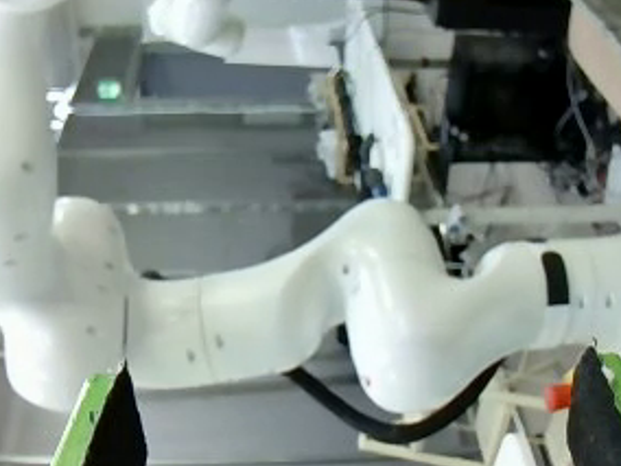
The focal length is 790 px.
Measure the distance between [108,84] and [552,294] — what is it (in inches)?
198.08

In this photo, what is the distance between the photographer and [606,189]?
247.1 cm

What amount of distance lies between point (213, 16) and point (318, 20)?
3.328 feet

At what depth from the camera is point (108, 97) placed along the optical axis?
530.7 centimetres

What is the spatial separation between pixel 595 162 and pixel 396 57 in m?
0.795

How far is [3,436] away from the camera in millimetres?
3154

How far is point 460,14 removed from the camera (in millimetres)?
1756

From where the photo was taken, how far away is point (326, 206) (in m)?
4.659

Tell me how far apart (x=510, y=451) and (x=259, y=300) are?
0.595 meters

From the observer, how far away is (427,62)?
2.848m

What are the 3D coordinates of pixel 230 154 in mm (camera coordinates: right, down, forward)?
(-498, -489, 5009)

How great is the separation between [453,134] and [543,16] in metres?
1.011

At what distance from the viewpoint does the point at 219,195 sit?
15.297 feet

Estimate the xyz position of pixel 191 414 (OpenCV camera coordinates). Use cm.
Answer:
(-52.9, 81.9, 354.1)

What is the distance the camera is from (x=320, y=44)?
2.605 m

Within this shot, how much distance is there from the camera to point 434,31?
280.1 centimetres

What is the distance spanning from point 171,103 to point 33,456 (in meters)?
2.850

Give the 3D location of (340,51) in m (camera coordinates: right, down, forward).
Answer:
(0.099, -0.599, 2.625)
